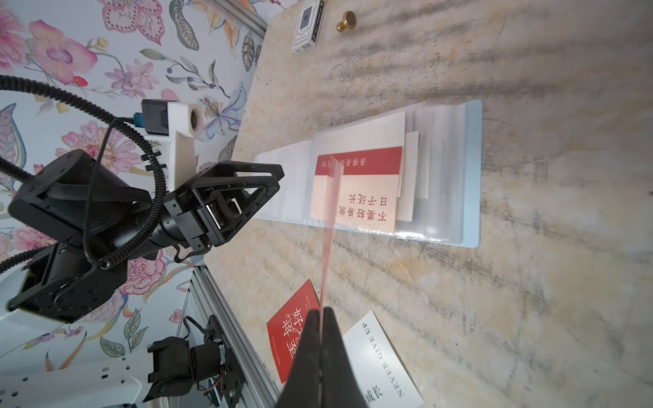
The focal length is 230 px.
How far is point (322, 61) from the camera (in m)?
0.46
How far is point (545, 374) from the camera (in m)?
0.18
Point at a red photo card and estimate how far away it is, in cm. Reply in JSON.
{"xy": [284, 325], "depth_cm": 39.5}
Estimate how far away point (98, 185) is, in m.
0.20
